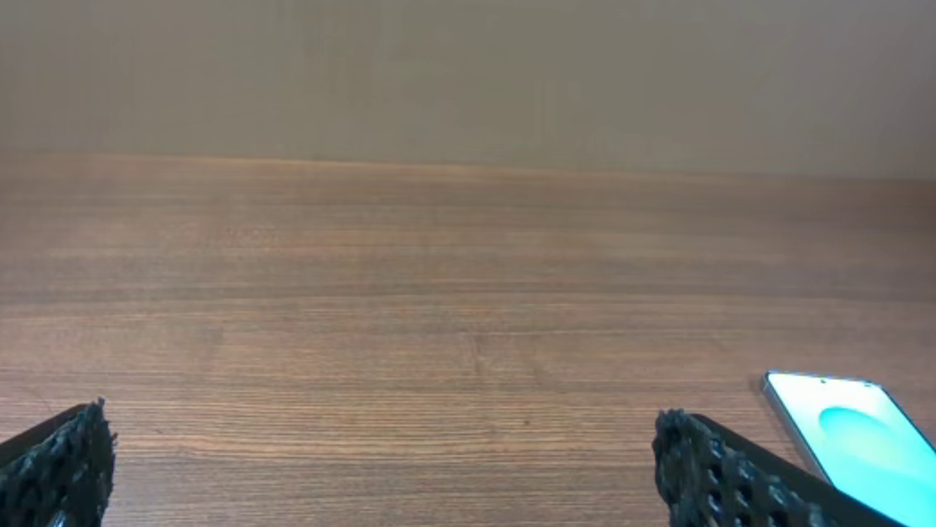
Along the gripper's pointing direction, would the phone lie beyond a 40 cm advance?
No.
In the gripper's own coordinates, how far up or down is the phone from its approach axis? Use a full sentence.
The tool-frame vertical offset from the gripper line to the phone comes out to 17.0 cm down.
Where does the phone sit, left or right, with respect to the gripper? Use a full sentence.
In the photo, the phone is found to the right of the gripper.
